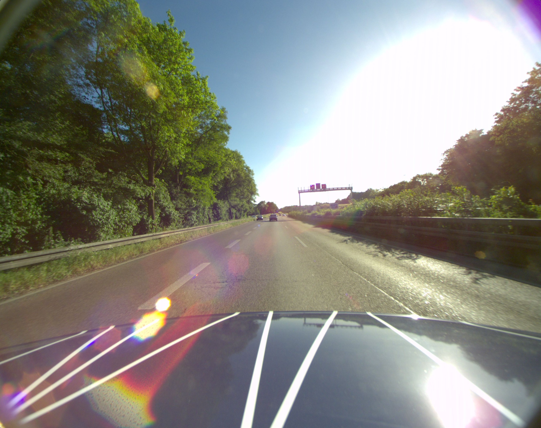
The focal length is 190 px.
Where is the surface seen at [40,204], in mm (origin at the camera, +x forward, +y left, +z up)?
(7896, 9614, 499)

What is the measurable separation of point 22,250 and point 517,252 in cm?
1577

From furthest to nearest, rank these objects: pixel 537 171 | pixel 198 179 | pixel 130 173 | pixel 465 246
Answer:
1. pixel 537 171
2. pixel 198 179
3. pixel 130 173
4. pixel 465 246

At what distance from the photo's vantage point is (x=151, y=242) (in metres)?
9.43

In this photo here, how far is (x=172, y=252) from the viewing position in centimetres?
902

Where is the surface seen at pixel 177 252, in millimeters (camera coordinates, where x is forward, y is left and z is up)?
(9238, 4579, -1741)

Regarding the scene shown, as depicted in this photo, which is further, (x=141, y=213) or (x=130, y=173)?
(x=141, y=213)

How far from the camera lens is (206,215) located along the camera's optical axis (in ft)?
82.3

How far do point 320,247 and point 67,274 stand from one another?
887 cm

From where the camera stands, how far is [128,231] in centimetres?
1055

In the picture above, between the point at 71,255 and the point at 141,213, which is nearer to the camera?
the point at 71,255

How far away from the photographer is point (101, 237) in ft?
29.4

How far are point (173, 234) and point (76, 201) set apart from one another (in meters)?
4.60

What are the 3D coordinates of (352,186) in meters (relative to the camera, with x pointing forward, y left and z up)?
(57.00, -24.22, 8.79)

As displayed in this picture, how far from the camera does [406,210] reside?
1021 centimetres

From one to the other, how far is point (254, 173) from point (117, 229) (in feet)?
101

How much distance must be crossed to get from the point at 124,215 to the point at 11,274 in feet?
21.9

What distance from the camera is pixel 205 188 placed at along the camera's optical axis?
73.5 feet

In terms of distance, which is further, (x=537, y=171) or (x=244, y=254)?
(x=537, y=171)

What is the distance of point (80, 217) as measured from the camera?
27.3 ft

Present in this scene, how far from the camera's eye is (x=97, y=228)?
29.4 ft

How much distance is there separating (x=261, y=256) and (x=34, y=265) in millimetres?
6332

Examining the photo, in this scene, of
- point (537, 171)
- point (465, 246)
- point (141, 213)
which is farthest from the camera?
point (537, 171)
